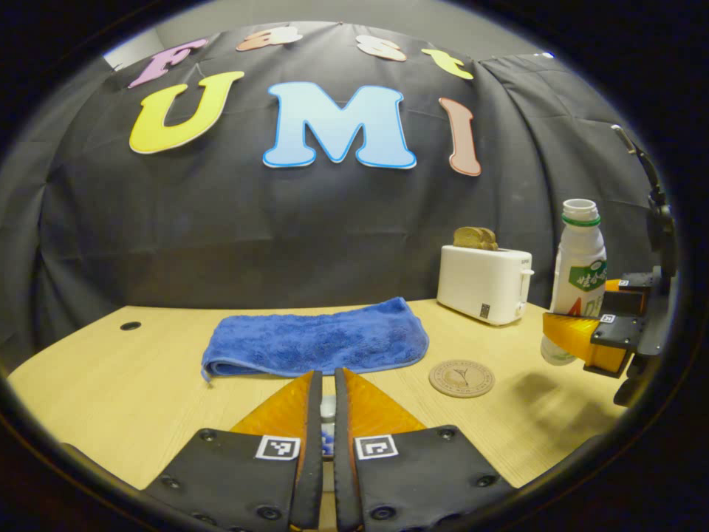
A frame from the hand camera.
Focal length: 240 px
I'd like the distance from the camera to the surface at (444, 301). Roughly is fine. 61cm
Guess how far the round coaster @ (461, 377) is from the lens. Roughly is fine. 26cm
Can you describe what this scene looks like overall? A light wooden table stands in front of a black cloth backdrop decorated with colorful letters. On or above the table are a blue towel, a white toaster with bread in it, a round coaster and a white bottle held by a gripper on the right. Another gripper with orange fingers reaches in from the bottom of the view.
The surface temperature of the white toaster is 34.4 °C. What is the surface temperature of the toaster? 34.4 °C
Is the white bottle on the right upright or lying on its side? Upright
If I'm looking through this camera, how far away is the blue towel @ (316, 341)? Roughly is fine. 35cm
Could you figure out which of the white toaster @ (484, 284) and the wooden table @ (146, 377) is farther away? the white toaster
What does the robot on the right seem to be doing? It seems to be moving a white bottle, perhaps to set it on the coaster.
